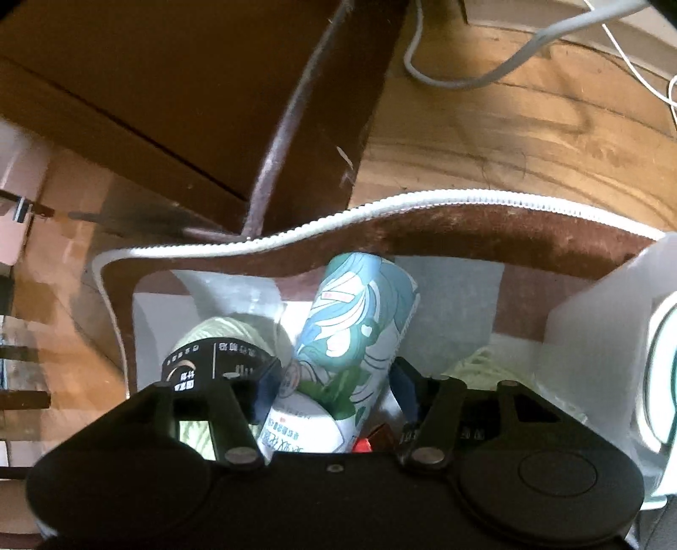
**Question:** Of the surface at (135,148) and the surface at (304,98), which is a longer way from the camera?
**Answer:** the surface at (304,98)

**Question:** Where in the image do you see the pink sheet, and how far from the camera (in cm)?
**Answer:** I don't see a pink sheet.

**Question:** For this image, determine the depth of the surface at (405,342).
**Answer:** 18.6 cm

